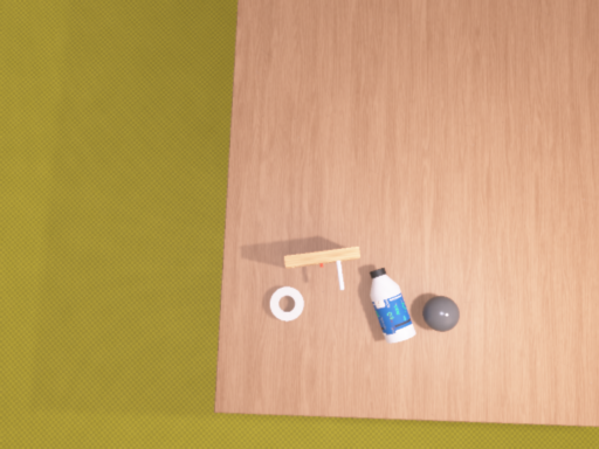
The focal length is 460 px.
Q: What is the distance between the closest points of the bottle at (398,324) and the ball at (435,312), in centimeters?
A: 2.3
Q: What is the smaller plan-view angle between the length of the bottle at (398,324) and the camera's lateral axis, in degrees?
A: 71
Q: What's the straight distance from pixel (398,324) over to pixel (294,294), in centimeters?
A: 19.9
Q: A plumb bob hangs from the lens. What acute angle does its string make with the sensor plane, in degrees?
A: 83
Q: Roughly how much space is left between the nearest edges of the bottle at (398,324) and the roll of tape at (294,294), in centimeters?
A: 12.6
